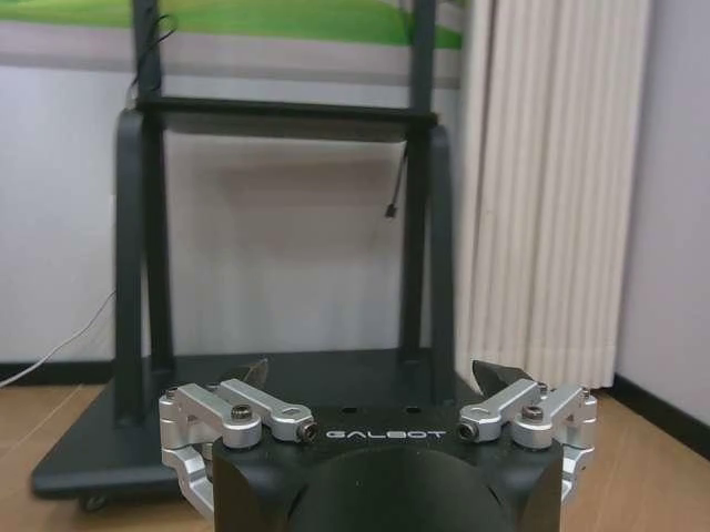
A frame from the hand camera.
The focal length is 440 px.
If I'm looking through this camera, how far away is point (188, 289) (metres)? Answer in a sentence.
The distance between the lens and point (188, 289) is 0.993 m.
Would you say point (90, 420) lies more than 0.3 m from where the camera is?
yes
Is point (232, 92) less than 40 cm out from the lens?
no
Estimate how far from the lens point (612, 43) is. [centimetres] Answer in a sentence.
Point (612, 43) has a depth from the camera of 85.7 cm.
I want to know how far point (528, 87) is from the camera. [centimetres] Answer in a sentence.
In camera coordinates, point (528, 87) has a depth of 85.2 cm.
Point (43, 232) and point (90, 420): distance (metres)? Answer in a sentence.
Point (90, 420) lies at a distance from point (43, 232) of about 0.476 m.
